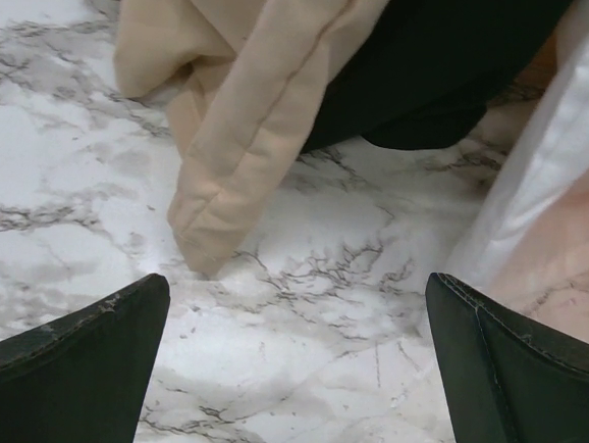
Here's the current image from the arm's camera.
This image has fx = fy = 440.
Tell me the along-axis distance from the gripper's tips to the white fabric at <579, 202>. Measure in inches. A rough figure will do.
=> 7 inches
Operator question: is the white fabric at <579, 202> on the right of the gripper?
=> yes
